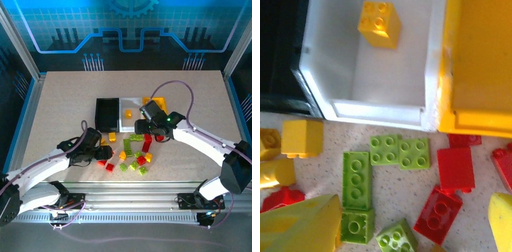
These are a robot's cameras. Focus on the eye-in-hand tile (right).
range to the red brick at (437,214) from gripper tips: 4.8 inches
tool tip to the black bin at (268,52) along axis: 8.5 inches
L/R offset from the jaws to the yellow bin at (504,58): Right: 3.8 inches
distance from fingertips to the white bin at (389,78): 6.9 inches
the yellow bin at (504,58) range from camera: 8.5 inches
Wrist camera up/down from the gripper's centerline toward the yellow bin at (504,58): Up
